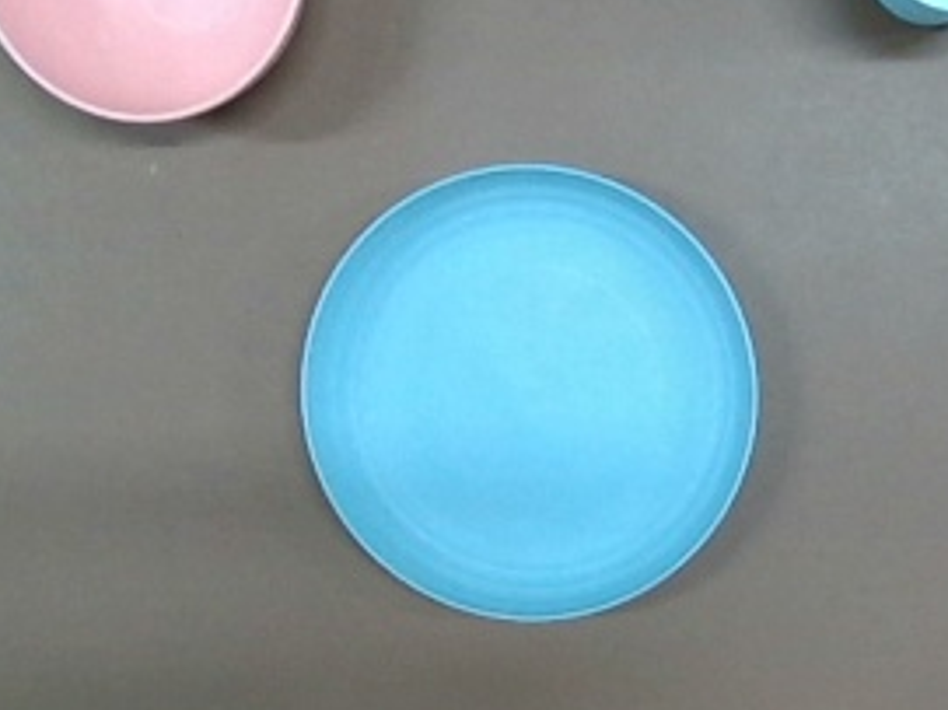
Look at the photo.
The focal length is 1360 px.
### Grasp planning: width of the blue plate at pixel (533, 389)? (in inches) No need to be exact. Don't use digits.
eight inches

### From the camera, how far is the blue plate at pixel (533, 389)? (in inches) No need to be exact. Don't use digits.
twenty-four inches

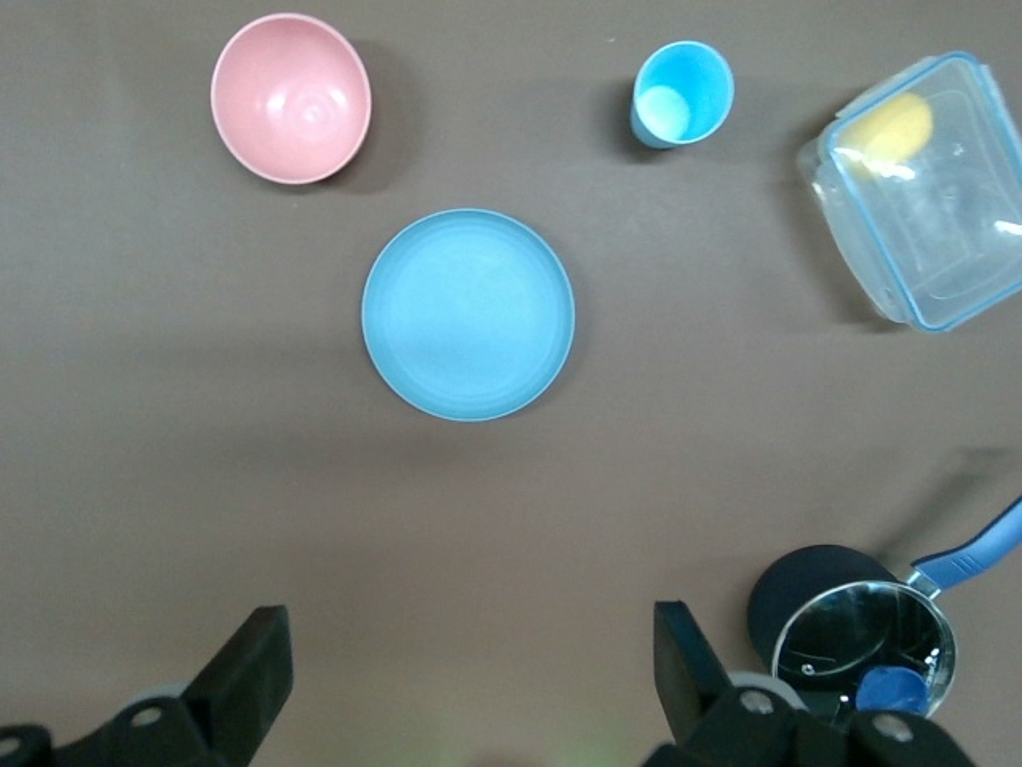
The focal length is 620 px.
### From the camera, how far is the blue plate at pixel (470, 312)? (in inches) No need to be exact. Don't use digits.
twenty-four inches

